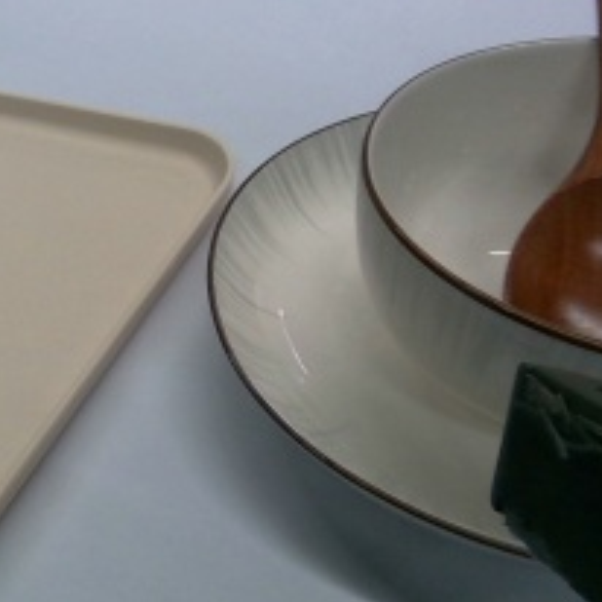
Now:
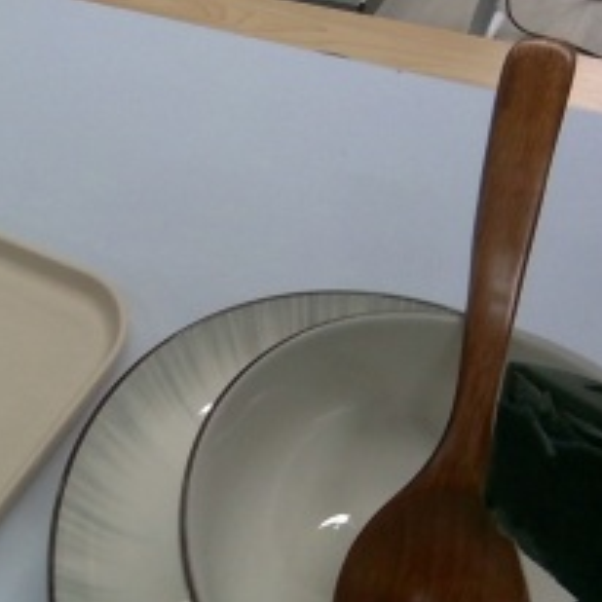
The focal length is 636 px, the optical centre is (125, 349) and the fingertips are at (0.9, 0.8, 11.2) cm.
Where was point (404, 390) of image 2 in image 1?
[528, 144]
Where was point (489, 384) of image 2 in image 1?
out of view
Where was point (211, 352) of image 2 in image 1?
[322, 161]
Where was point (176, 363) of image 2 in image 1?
[293, 171]
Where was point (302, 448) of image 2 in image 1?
[438, 209]
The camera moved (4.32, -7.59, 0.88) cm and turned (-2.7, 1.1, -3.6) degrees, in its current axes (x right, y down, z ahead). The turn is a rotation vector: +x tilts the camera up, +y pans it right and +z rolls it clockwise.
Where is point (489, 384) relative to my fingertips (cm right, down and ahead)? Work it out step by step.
Match in image 1: out of view, so can't triangulate
Depth ~ 15.1 cm
Right of the camera = (x - centre x) * depth / focal length = (489 - 125) * 15.1 / 636 = 8.6 cm
Down from the camera = (y - centre y) * depth / focal length = (384 - 349) * 15.1 / 636 = 0.8 cm
Offset = (right, down, depth) - fingertips = (8.6, 0.8, 15.1) - (0.9, 0.8, 11.2) = (7.7, 0.0, 3.9) cm
Between the fingers? no
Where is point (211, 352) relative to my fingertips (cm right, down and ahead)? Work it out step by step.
Match in image 1: (322, 161)
Lens distortion: small
With the camera's turn undone = (322, 161) rotated by (2.7, -1.1, 3.6) degrees = (324, 142)
Disparity in y = 142 - 352 = -210 px
Pixels from centre = 142 - 349 = -207 px
Depth = (focal length * move down - pixels from centre * move ahead) / disparity = (636 * (-7.59) - (-207) * 0.88) / (-210) = (-4827.24 - (-182.16)) / (-210) = -4645.08 / (-210) = 22.1 cm
Right of the camera = (x - centre x) * depth / focal length = (211 - 125) * 22.1 / 636 = 3.0 cm
Down from the camera = (y - centre y) * depth / focal length = (352 - 349) * 22.1 / 636 = 0.1 cm
Offset = (right, down, depth) - fingertips = (3.0, 0.1, 22.1) - (0.9, 0.8, 11.2) = (2.1, -0.7, 10.9) cm
Between the fingers? no
